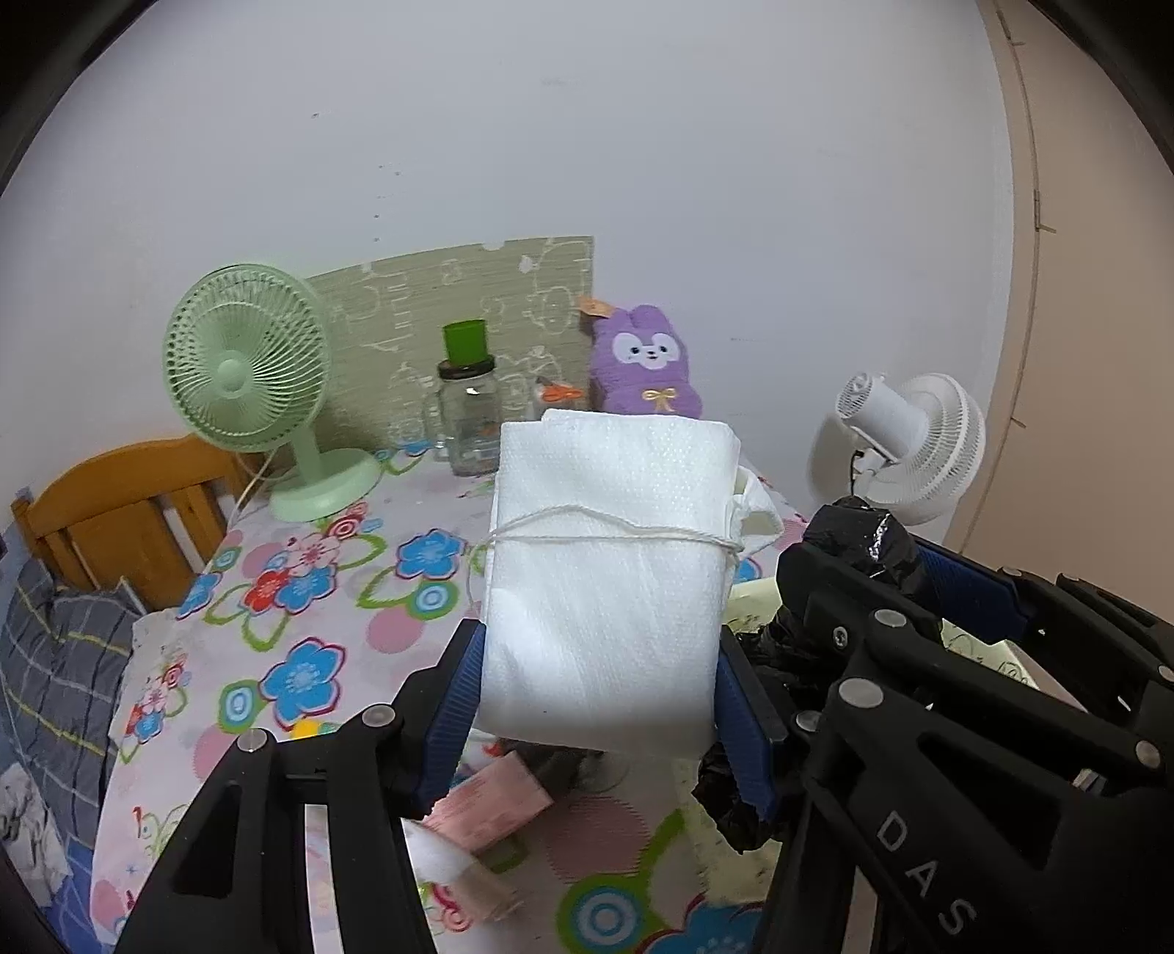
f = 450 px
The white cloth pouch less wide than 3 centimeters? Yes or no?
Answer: no
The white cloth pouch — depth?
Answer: approx. 11 centimeters
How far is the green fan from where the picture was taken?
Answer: approx. 33 centimeters
